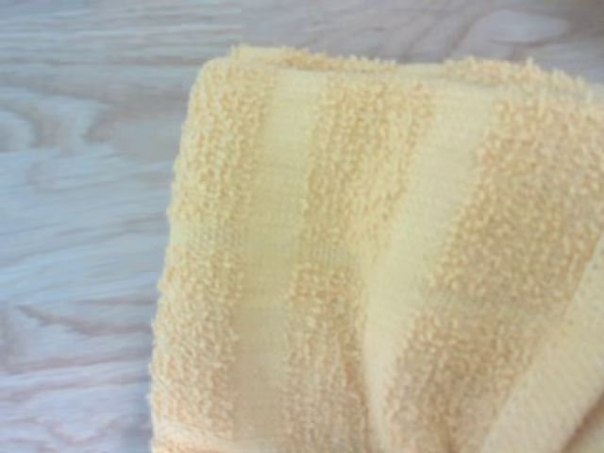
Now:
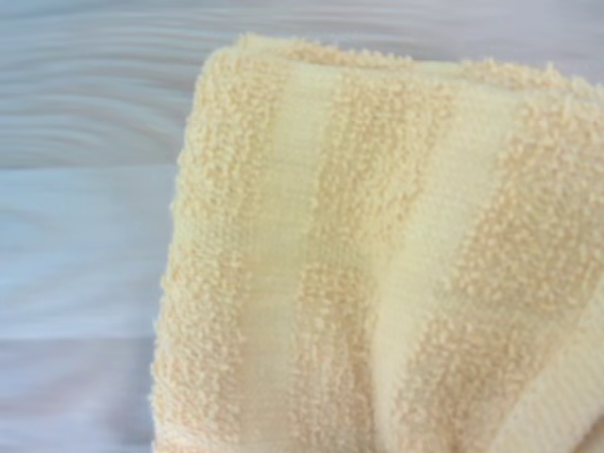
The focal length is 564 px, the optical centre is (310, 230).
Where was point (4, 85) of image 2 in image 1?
out of view
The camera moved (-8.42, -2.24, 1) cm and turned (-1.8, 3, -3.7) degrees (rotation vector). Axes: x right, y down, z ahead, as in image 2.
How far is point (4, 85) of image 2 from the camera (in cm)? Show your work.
Same point in image 1: out of view, so can't triangulate
Depth by eye: about 18.9 cm
